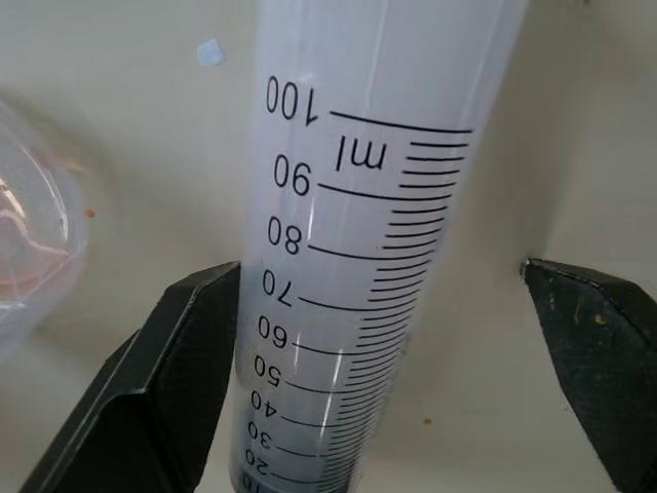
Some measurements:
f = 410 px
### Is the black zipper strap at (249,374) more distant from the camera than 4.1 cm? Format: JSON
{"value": null}

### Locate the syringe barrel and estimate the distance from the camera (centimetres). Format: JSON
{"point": [371, 204], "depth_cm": 6.4}

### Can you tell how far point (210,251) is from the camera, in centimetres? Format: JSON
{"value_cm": 10.4}

